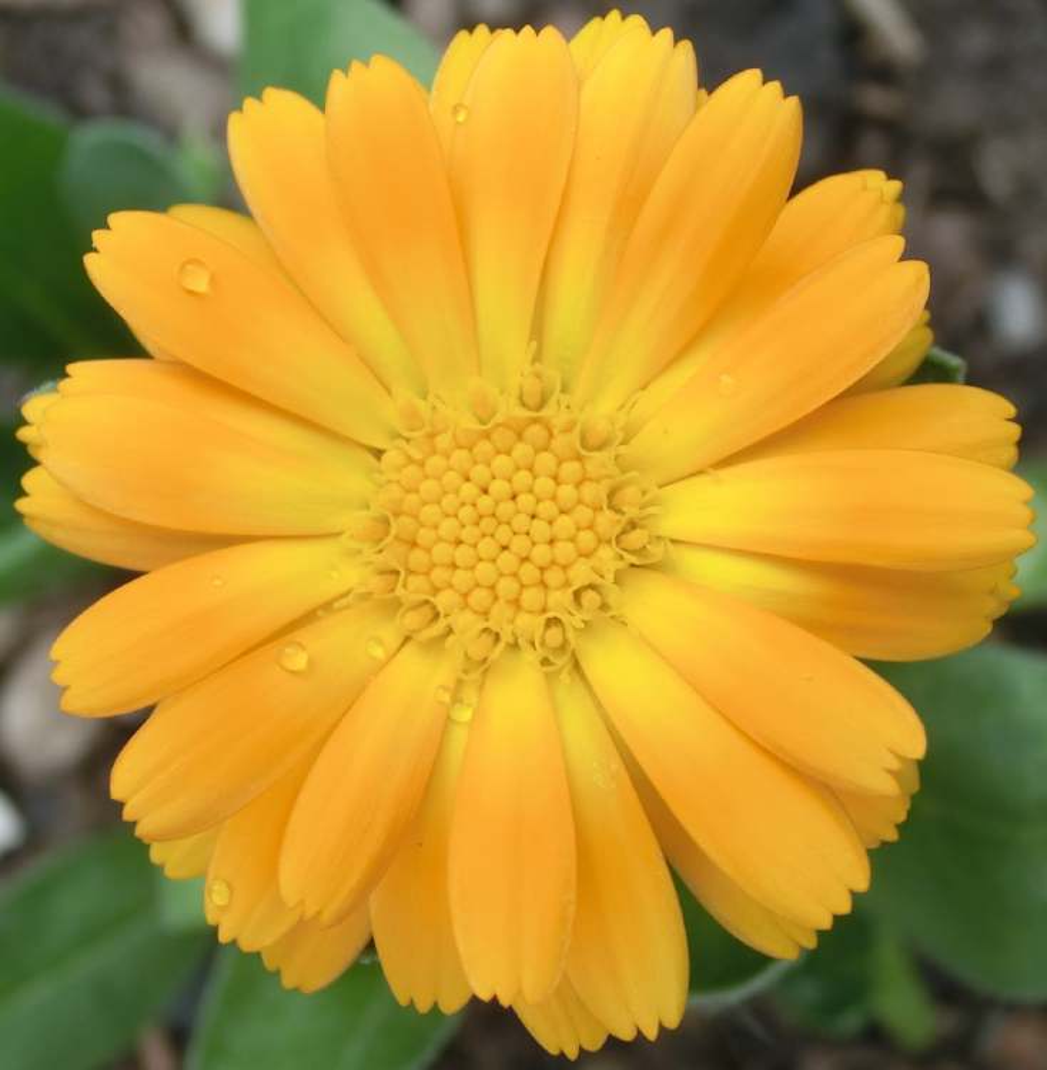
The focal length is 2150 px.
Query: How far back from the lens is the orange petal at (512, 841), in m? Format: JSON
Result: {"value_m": 0.125}
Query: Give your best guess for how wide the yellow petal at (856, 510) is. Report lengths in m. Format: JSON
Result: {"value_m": 0.006}
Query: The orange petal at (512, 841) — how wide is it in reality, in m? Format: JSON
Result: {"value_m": 0.007}
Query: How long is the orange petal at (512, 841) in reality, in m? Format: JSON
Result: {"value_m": 0.021}
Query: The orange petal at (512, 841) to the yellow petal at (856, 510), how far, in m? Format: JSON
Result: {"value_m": 0.028}
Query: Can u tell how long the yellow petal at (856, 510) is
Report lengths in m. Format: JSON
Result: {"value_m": 0.021}
